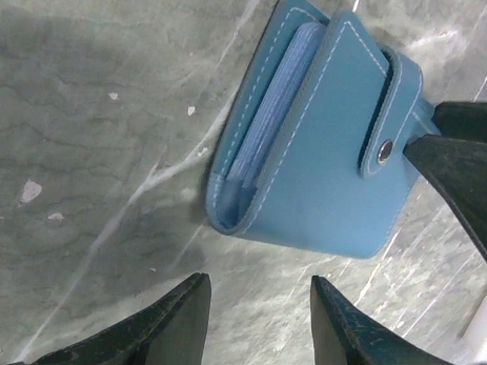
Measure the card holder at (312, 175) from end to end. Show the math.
Real size ≈ 7.5 cm
Edge pixels: (282, 244), (370, 36)
Apparent size = √((370 - 282)² + (244 - 36)²) = 226 px
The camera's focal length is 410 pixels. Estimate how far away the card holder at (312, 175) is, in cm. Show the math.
Depth = focal length × real size / apparent size = 410 × 7.5 / 226 = 13.6 cm
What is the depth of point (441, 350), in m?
0.453
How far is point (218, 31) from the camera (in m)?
0.115
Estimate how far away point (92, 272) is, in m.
0.132
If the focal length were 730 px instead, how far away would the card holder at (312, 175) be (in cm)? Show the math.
Depth = focal length × real size / apparent size = 730 × 7.5 / 226 = 24.2 cm
